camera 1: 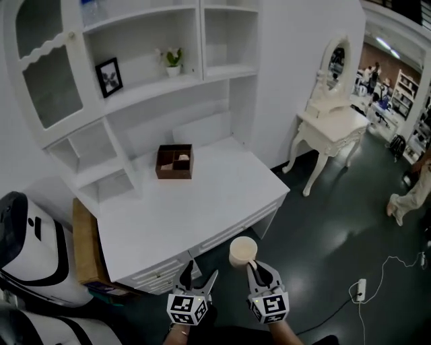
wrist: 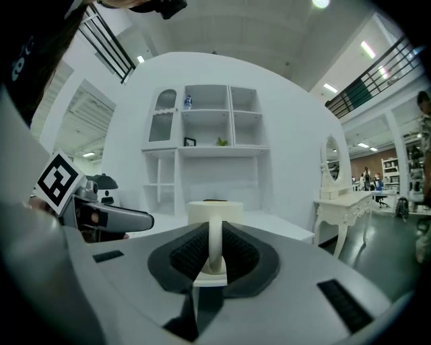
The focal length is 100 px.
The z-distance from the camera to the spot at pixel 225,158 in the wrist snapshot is 96.0 cm.
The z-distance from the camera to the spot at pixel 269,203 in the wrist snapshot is 73.1 cm.
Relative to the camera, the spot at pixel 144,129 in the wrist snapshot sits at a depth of 68.0 cm.
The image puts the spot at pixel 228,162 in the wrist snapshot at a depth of 95.7 cm.
